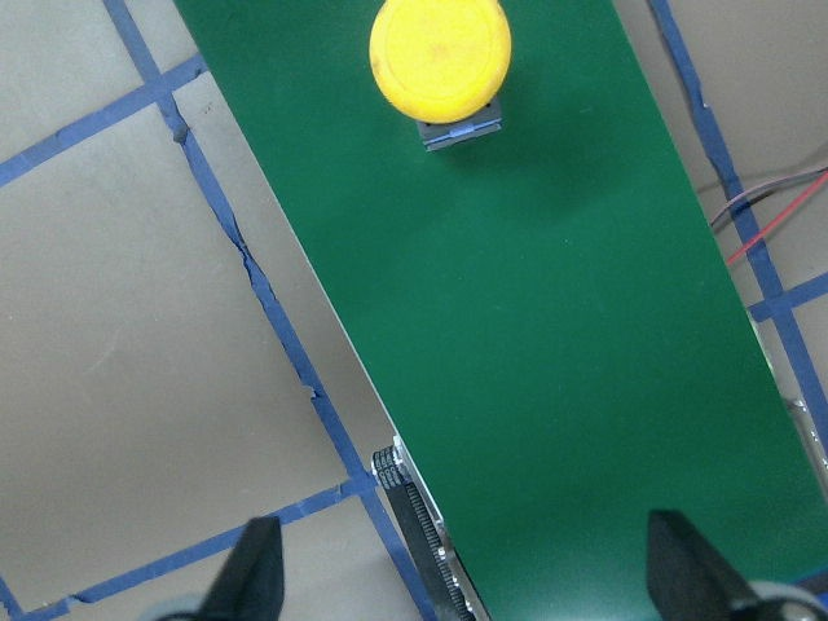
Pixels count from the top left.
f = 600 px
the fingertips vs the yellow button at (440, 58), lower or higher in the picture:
lower
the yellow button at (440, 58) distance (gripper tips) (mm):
133
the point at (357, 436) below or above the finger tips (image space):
above
